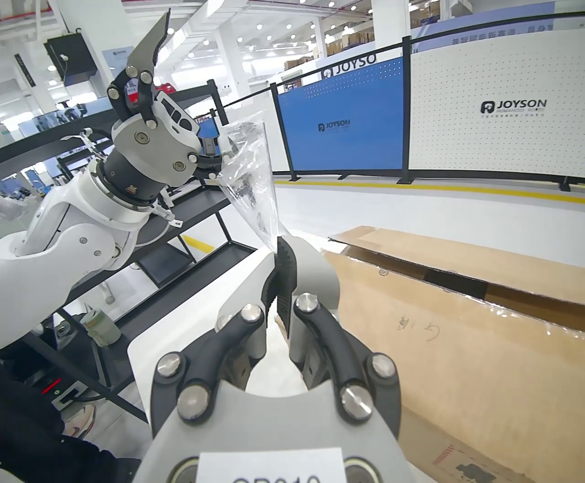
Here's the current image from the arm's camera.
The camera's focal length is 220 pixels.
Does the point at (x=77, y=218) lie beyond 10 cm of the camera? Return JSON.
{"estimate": true}
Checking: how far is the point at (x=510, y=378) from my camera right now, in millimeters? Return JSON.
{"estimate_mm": 155}
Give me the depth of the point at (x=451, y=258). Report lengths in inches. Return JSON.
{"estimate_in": 9.6}
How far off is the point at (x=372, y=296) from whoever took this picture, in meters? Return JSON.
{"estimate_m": 0.242}
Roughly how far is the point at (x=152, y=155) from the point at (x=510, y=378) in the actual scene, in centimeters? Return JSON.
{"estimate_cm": 35.1}
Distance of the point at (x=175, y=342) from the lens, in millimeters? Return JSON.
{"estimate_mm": 492}
